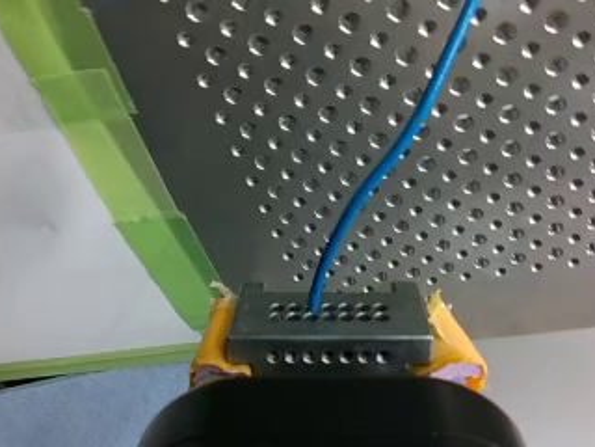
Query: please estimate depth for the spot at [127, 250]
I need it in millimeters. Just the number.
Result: 352
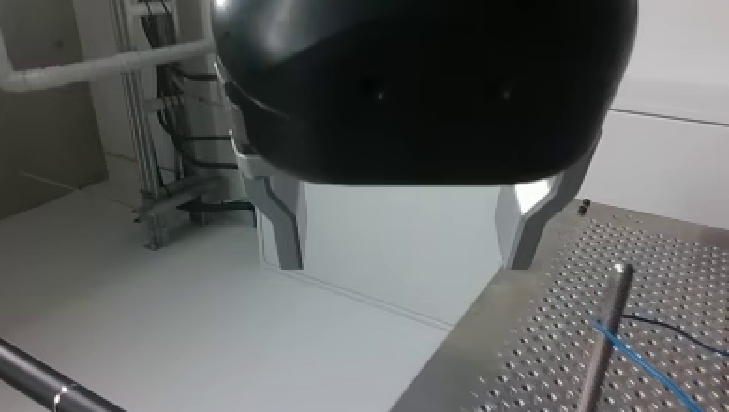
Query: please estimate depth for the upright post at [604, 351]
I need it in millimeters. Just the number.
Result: 353
